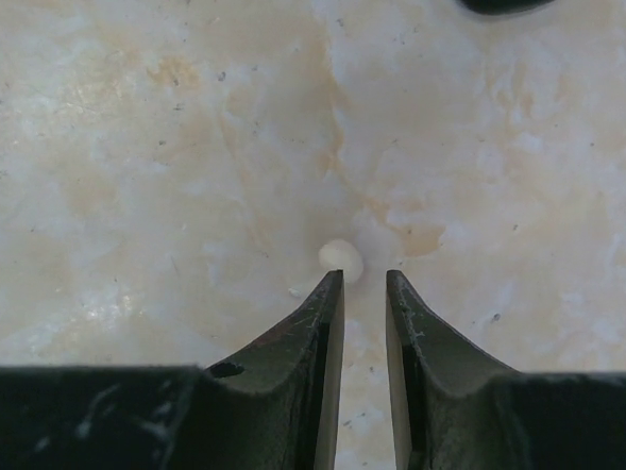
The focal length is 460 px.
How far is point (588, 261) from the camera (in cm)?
22.9
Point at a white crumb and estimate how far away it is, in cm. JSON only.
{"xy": [340, 257], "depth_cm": 18.6}
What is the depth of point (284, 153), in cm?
17.2
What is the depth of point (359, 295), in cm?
19.4
